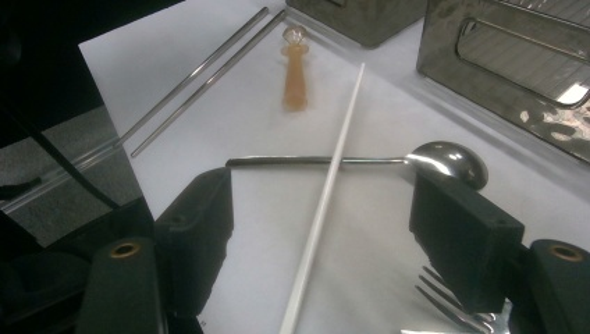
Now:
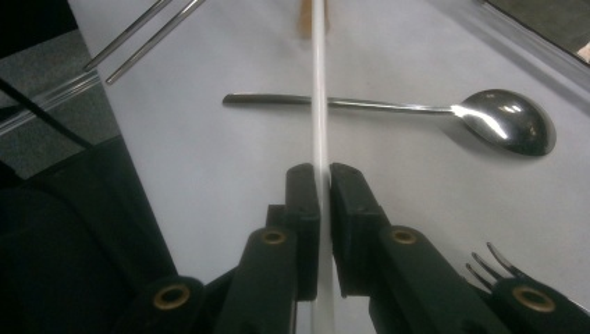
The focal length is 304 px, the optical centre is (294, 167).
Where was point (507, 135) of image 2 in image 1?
[449, 176]
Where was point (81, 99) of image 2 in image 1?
[92, 172]
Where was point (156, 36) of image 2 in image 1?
[171, 117]
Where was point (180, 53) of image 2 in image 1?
[190, 129]
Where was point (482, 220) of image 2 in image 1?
hidden
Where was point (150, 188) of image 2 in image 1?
hidden
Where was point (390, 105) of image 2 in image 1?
[357, 159]
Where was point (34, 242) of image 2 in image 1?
[63, 295]
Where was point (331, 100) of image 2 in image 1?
[312, 158]
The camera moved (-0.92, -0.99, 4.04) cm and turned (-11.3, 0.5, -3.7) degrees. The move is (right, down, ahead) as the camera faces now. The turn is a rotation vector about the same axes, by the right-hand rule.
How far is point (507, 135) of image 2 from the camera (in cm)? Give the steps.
In image 1: (449, 176)
Lens distortion: small
Corrected for the turn = (449, 176) rotated by (11.3, -0.5, 3.7) degrees = (448, 126)
Parallax in x = 448 - 507 = -59 px
Pixels from centre = 448 - 294 = 154 px
Depth = (focal length × move right - pixels from centre × move ahead) / parallax = (304 × (-0.92) - 154 × 4.04) / (-59) = (-279.68 - 622.16) / (-59) = -901.84 / (-59) = 15.3 cm
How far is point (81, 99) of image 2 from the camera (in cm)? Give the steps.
In image 1: (92, 172)
Lens distortion: small
Corrected for the turn = (92, 172) rotated by (11.3, -0.5, 3.7) degrees = (86, 98)
Parallax in x = 86 - 81 = 5 px, too small to triangulate
Depth by eye ≈ 105.9 cm
